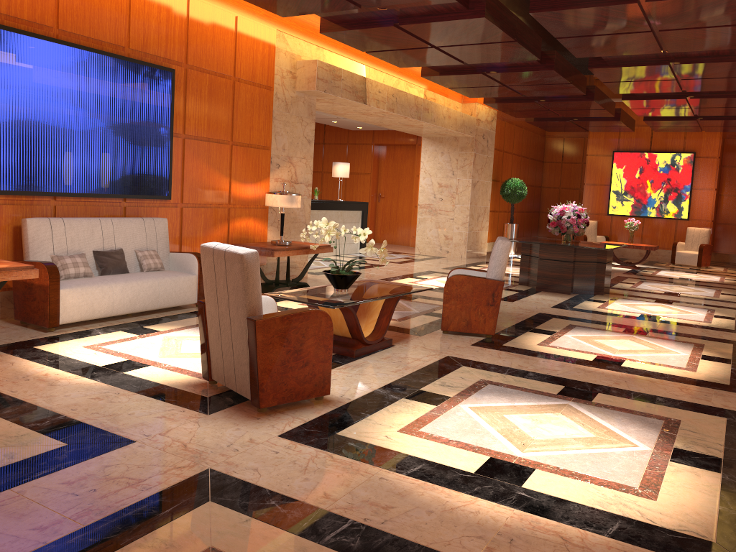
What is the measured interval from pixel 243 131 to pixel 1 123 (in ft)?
10.3

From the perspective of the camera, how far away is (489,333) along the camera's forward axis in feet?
20.1

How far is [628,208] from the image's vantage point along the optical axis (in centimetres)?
1703

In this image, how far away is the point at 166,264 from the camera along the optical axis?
6895mm

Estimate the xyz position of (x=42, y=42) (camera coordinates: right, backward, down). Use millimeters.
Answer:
(-2951, -5765, -1887)

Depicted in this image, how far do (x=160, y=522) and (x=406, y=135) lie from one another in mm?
14797

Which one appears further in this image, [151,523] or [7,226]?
[7,226]

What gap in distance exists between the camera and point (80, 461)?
9.75 feet

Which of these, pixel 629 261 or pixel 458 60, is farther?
pixel 629 261

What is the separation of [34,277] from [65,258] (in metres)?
0.75

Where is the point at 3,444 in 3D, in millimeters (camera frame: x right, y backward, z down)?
(-1782, -3112, 948)

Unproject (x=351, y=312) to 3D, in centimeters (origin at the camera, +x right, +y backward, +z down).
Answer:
(-13, -506, 49)

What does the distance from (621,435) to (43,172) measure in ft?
17.4

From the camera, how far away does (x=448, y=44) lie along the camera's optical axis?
26.6 feet

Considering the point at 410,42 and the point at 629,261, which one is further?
the point at 629,261

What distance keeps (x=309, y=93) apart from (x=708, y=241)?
11361 millimetres

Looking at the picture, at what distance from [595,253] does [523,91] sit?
3329 millimetres

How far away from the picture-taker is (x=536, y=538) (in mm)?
2522

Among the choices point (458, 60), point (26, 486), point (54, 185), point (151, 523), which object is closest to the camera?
point (151, 523)

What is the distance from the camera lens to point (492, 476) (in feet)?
10.1

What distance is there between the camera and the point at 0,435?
3220 mm

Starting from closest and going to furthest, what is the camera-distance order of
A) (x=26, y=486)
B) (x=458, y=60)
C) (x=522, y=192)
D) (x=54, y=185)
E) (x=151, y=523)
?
(x=151, y=523), (x=26, y=486), (x=54, y=185), (x=458, y=60), (x=522, y=192)

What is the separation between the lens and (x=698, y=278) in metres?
13.0
